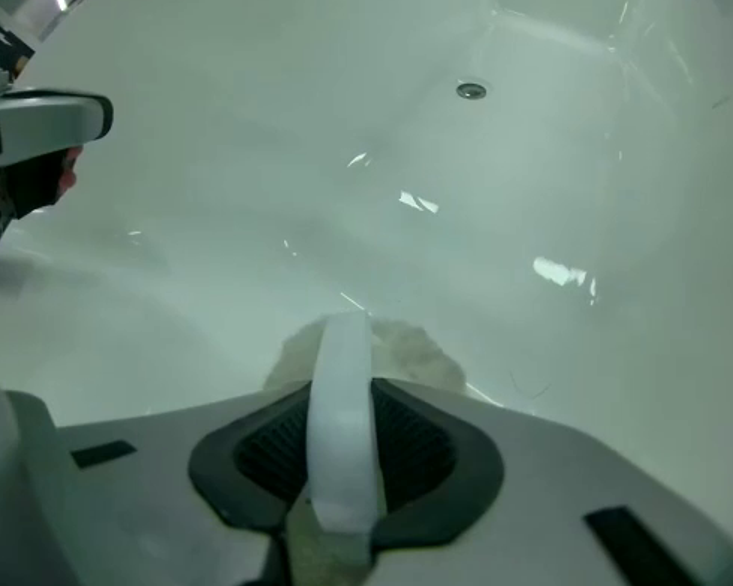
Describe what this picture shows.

A gripper holds a white block-like item, with a beige, fuzzy-edged patch just beyond it, over a glossy white basin that looks like a bathtub, and part of another device shows at the left edge.

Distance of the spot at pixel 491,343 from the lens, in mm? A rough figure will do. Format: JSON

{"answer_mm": 254}

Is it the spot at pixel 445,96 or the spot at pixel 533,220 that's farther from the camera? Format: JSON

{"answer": "spot at pixel 445,96"}

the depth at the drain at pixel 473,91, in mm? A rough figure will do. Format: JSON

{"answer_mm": 343}

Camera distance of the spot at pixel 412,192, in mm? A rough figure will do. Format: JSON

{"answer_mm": 329}

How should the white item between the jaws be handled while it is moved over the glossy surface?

Keep a steady, gentle grip on its sides and move it slowly so it doesn't slip or get squashed.

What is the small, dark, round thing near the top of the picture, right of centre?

It looks like a metal-rimmed drain or overflow hole in the white basin.

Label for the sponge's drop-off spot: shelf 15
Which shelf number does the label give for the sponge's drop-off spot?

The label gives shelf 15.

